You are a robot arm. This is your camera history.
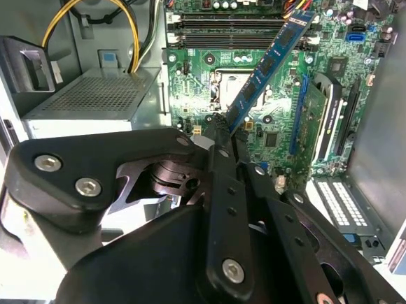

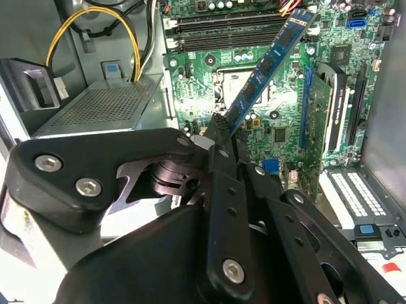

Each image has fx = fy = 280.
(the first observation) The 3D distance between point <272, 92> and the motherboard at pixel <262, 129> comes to 5.1 cm.
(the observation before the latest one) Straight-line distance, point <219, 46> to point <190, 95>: 6.8 cm.
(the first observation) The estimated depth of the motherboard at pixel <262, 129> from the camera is 36.3 cm.
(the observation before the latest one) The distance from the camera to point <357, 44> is 30.4 cm.
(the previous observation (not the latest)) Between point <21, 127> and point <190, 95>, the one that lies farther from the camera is point <190, 95>.
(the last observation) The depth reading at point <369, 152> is 36.0 cm.
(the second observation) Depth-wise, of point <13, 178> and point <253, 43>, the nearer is point <13, 178>.
